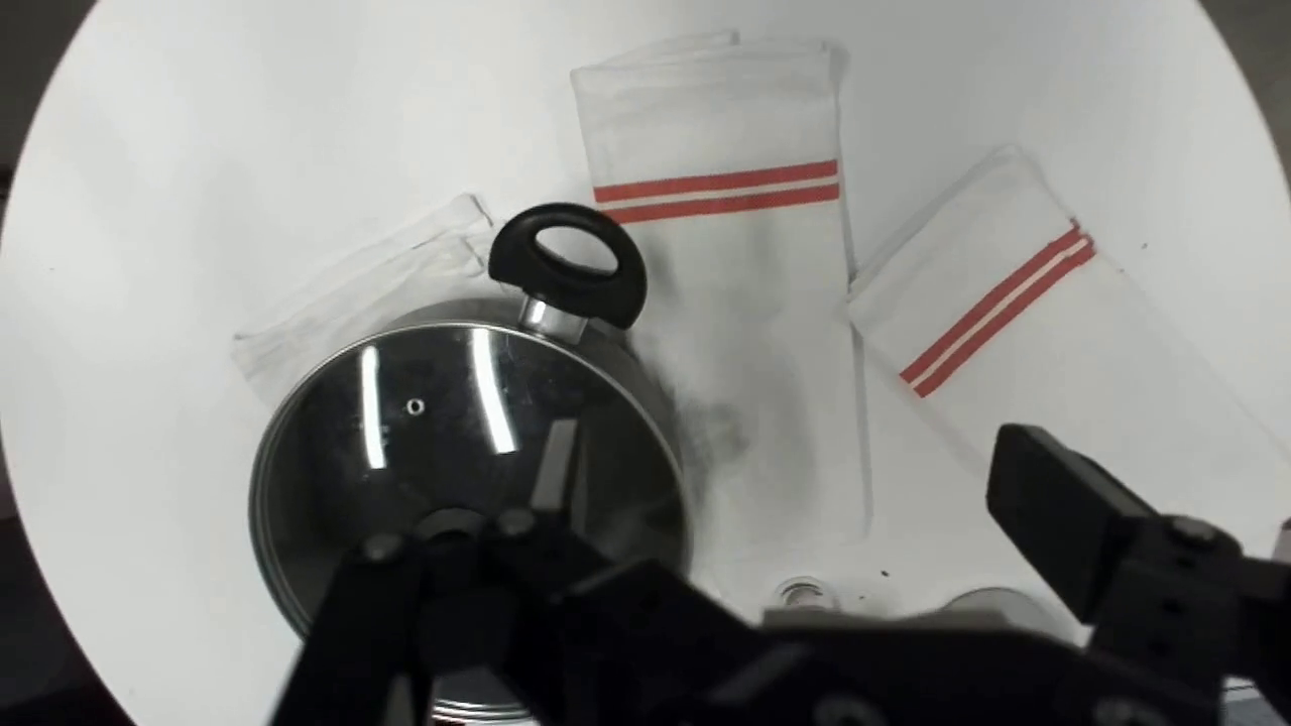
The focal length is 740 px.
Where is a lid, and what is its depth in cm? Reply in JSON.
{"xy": [459, 406], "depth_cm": 38.2}
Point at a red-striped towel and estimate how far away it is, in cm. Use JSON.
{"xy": [710, 107], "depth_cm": 44.5}
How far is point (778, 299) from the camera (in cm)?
48.1
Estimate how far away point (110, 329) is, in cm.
49.3
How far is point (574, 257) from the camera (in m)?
0.475
